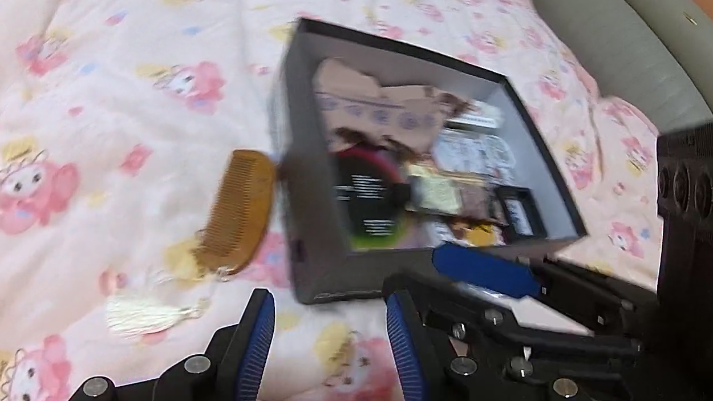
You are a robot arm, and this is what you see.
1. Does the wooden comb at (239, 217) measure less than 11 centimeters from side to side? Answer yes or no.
yes
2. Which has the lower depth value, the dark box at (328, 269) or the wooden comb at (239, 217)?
dark box
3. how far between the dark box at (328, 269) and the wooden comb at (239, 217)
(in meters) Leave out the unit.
0.103
